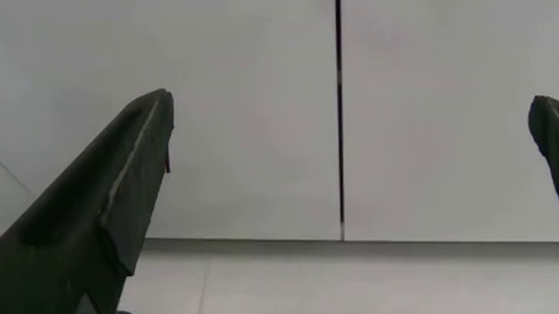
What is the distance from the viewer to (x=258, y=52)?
397 millimetres

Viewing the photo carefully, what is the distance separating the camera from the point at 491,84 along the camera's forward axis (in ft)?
1.297

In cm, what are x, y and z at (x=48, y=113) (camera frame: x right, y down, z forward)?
(-23.3, -4.5, 49.8)

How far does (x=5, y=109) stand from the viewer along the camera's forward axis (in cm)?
50.2

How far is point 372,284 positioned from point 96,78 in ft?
1.548

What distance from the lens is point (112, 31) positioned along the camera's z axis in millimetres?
398

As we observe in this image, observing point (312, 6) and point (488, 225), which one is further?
point (488, 225)

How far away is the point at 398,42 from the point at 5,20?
32.5 centimetres

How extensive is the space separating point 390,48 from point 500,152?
182 millimetres

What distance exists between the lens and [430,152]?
477mm

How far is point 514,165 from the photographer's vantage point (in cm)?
48.0

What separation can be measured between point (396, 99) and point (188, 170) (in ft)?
0.820

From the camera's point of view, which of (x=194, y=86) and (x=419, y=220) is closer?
(x=194, y=86)

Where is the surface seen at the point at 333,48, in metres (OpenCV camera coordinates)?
(0.045, -0.089, 0.383)

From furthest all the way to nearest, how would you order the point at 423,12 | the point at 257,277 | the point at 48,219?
the point at 257,277 > the point at 423,12 > the point at 48,219

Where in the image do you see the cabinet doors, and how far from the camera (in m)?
(511, 32), 0.351 m

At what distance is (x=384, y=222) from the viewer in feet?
1.940

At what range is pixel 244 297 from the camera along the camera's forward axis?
721 millimetres
